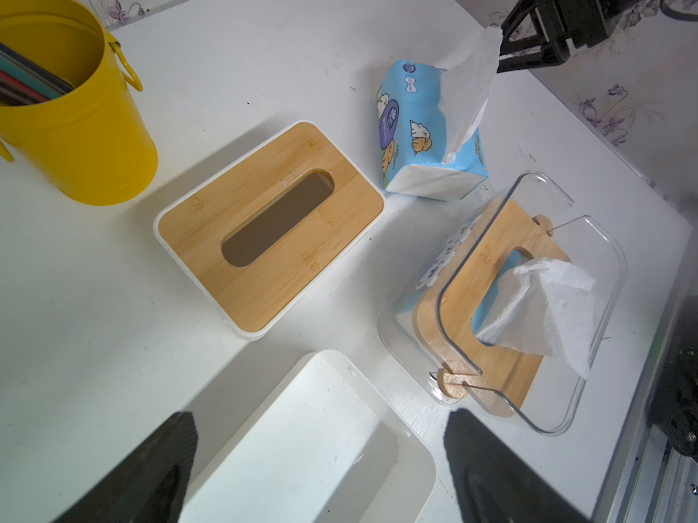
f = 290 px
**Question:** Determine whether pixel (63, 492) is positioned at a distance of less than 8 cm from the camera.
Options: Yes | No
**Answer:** No

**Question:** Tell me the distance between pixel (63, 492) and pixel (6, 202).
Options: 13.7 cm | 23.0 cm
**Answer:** 23.0 cm

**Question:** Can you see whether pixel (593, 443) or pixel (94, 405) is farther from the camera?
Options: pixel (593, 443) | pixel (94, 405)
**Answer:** pixel (593, 443)

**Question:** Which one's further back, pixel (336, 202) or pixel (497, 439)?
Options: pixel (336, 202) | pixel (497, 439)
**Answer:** pixel (336, 202)

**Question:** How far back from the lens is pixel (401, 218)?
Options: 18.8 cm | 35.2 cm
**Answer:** 35.2 cm

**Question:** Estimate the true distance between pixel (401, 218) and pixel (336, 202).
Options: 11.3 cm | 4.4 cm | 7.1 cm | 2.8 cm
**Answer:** 11.3 cm

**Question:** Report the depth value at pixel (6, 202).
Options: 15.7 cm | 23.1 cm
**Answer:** 23.1 cm

